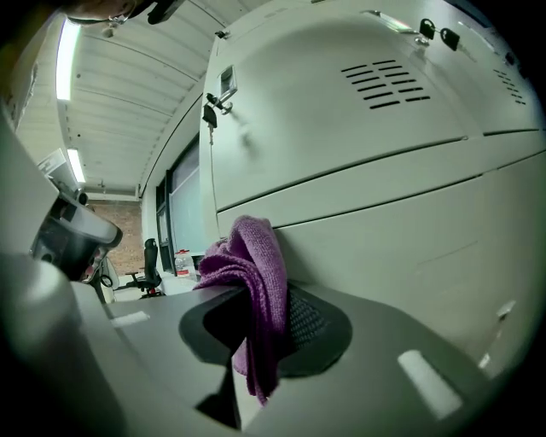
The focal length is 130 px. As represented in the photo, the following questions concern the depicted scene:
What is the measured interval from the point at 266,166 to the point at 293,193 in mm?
37

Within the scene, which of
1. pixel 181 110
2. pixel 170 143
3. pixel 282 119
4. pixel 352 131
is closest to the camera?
pixel 352 131

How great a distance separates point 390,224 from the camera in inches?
2.68

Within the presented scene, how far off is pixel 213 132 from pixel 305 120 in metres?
0.131

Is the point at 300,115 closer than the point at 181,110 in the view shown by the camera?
Yes

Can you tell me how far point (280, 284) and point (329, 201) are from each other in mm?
67

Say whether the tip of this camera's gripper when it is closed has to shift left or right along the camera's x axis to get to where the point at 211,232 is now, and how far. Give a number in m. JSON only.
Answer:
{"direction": "left", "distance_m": 0.068}

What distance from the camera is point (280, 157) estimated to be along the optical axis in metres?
0.107

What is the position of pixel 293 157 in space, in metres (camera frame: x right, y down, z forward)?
(0.019, -0.048, 0.101)

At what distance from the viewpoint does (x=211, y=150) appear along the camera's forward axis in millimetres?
156

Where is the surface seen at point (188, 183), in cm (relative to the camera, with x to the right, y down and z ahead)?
(-135.8, -53.1, 187.1)

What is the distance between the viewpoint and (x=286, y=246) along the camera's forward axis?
10.5cm

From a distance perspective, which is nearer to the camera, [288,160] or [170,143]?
[288,160]

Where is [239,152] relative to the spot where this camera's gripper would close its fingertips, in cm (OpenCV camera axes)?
(-2.8, -12.2, 2.4)

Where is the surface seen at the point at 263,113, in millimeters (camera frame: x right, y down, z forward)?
(-8, -108, 116)

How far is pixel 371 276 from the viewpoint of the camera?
7.3cm

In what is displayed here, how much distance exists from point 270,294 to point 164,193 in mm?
3759

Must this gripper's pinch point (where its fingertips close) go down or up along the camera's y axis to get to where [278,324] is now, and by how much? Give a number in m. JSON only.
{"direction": "down", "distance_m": 0.027}

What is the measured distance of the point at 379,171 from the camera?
0.233 ft

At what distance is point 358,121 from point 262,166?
9.0cm

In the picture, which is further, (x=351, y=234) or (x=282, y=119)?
(x=282, y=119)

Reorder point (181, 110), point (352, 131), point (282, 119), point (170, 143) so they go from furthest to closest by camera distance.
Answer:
point (170, 143), point (181, 110), point (282, 119), point (352, 131)

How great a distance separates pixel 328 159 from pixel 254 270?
9.7 centimetres

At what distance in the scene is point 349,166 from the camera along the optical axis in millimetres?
81

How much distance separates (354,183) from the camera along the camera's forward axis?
0.262 feet

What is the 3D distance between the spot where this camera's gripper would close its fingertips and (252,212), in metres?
0.058

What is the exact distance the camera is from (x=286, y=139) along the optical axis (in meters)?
0.104
